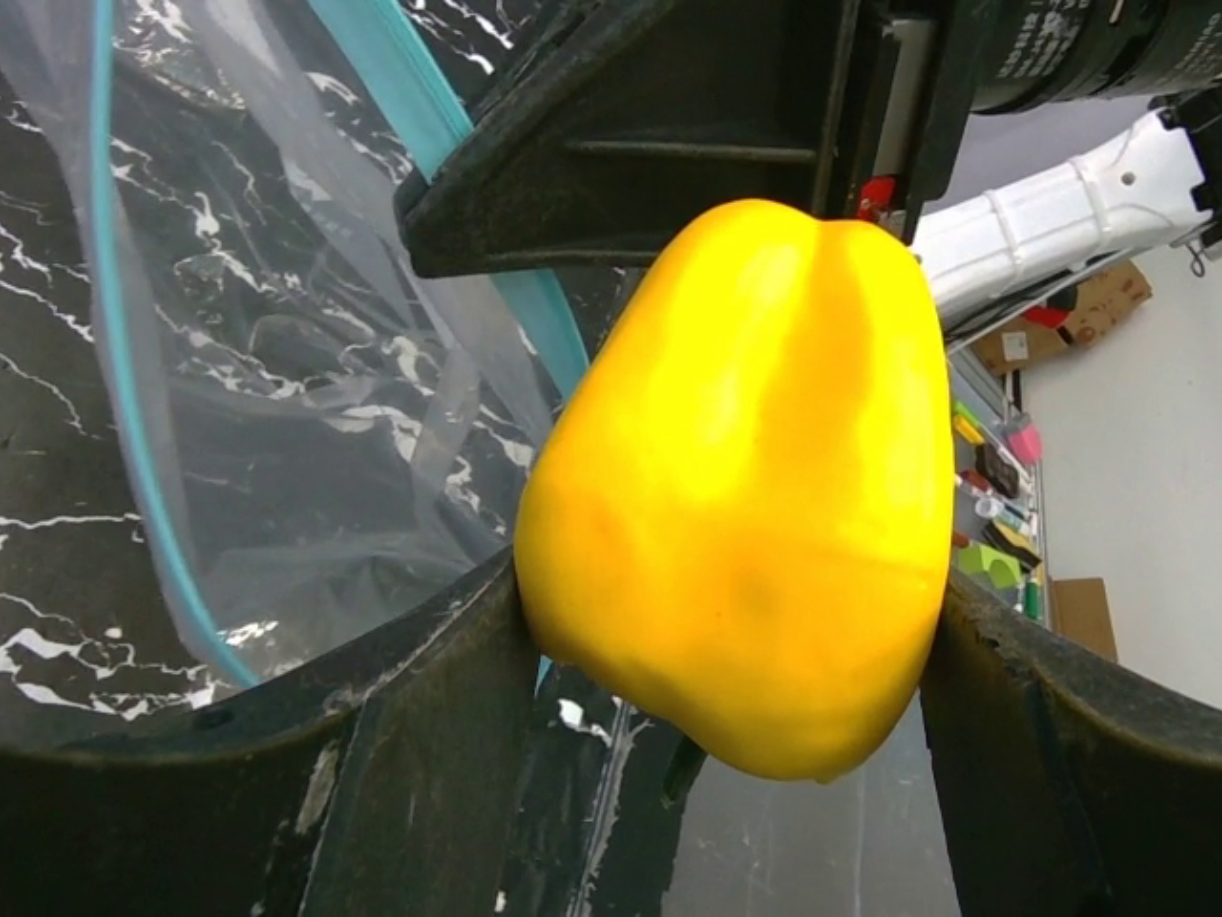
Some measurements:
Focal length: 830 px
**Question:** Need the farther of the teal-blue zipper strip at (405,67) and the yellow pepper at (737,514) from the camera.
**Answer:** the teal-blue zipper strip

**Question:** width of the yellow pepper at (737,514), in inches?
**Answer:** 2.4 inches

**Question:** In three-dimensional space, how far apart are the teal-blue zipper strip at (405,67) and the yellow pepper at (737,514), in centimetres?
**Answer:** 9.8 centimetres

